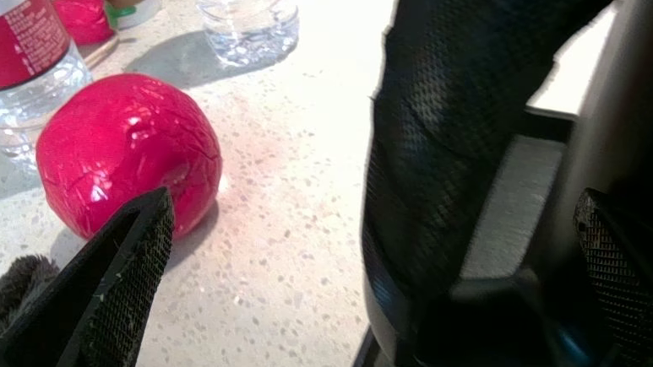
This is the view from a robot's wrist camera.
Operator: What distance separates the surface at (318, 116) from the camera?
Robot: 13.0 in.
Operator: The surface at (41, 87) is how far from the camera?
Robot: 11.1 in.
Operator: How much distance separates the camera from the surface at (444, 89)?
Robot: 3.6 in.
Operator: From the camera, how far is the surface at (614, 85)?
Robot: 4.7 in.
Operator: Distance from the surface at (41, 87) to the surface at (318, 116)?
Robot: 5.9 in.
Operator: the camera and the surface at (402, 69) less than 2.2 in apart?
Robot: No.
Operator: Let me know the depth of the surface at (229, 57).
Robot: 14.6 in.
